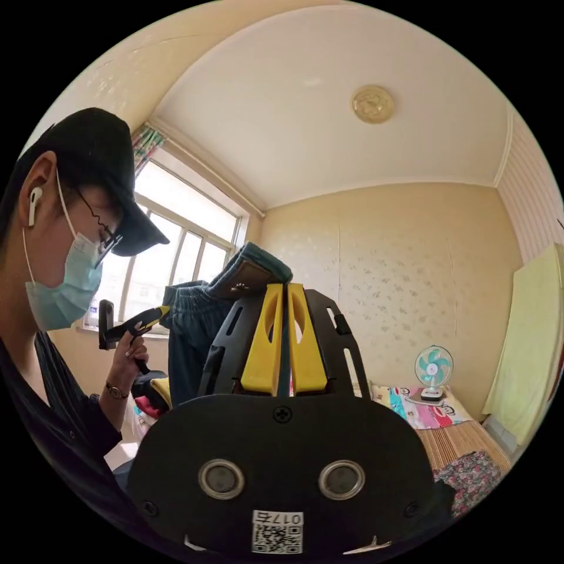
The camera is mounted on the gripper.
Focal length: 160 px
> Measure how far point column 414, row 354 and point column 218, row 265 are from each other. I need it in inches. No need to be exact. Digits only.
100
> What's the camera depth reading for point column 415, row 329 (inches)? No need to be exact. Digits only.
49
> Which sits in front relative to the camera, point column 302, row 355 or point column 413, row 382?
point column 302, row 355
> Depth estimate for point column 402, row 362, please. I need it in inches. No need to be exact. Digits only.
49
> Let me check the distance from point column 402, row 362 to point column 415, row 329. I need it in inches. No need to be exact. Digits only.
14
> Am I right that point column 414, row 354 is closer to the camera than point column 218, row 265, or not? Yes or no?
yes
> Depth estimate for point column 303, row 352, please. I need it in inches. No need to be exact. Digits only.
3
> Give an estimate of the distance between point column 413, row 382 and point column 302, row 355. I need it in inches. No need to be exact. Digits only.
73
